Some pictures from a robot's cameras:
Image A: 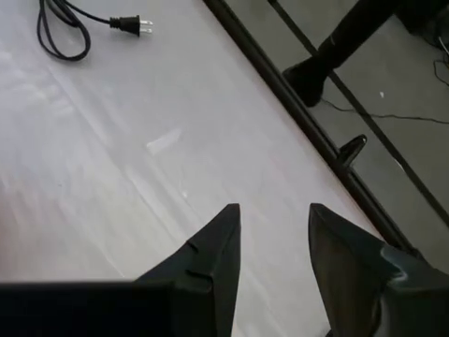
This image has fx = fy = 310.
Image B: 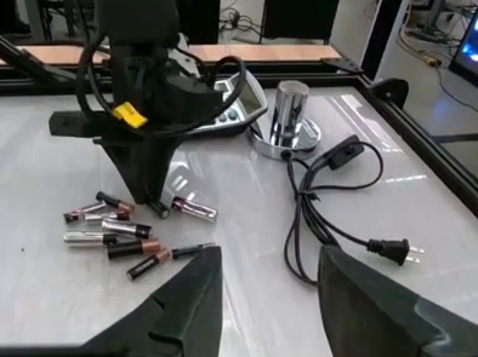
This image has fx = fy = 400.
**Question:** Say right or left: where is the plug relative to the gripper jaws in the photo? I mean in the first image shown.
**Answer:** Left.

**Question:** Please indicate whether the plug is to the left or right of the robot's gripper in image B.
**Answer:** Right.

